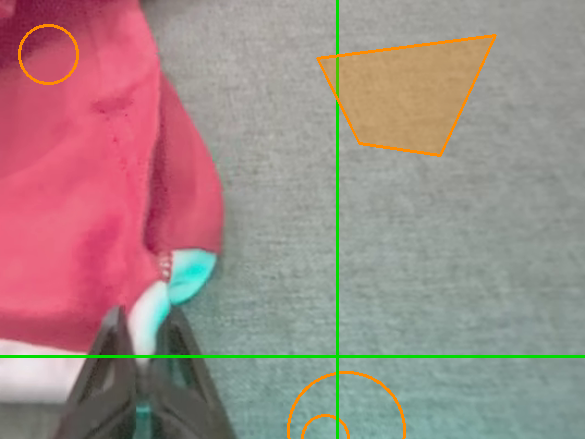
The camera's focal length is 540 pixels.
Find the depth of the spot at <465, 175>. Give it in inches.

5.7 inches

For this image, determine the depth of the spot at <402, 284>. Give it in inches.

4.7 inches

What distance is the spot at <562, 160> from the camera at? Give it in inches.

6.0 inches

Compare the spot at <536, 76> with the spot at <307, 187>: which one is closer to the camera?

the spot at <307, 187>

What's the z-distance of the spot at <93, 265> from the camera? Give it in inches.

4.1 inches

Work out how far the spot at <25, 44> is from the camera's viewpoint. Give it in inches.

5.9 inches

